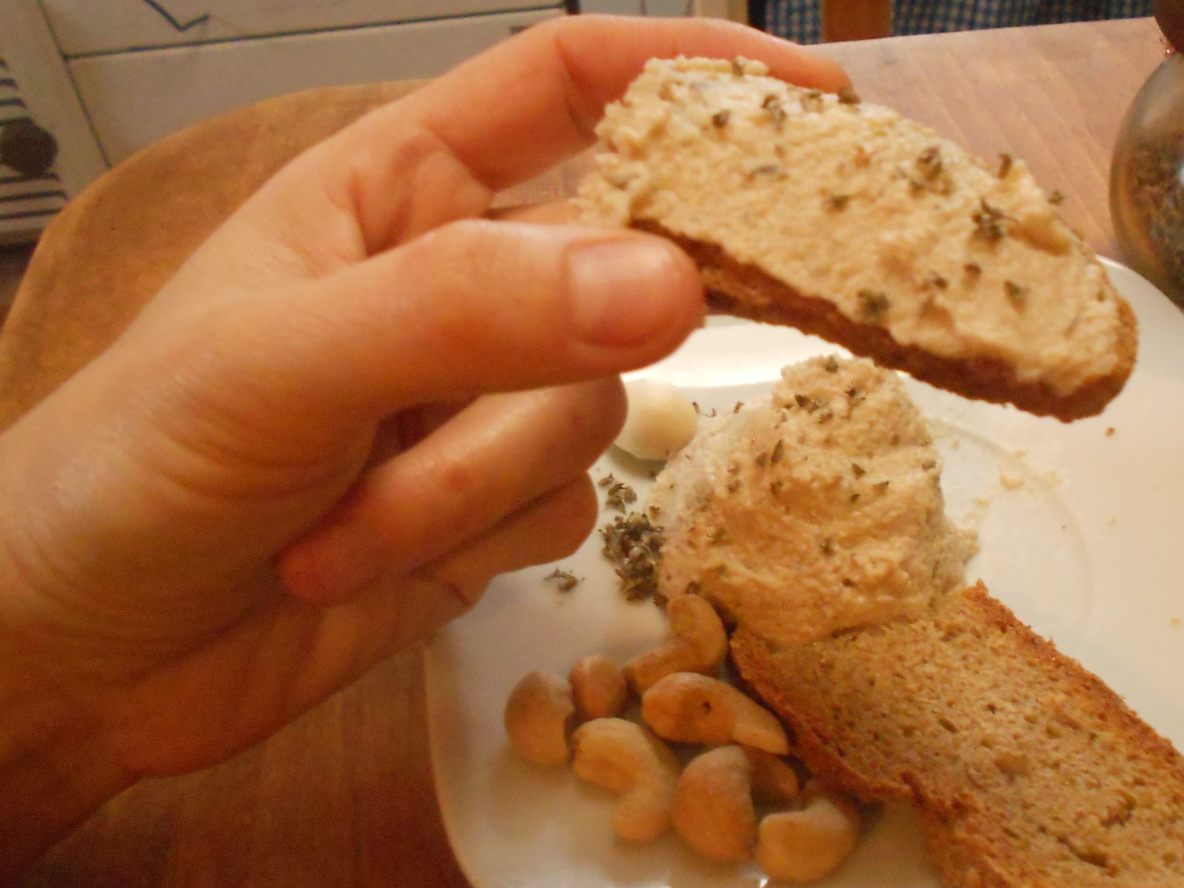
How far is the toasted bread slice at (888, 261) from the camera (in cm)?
21.6
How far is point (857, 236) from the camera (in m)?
0.209
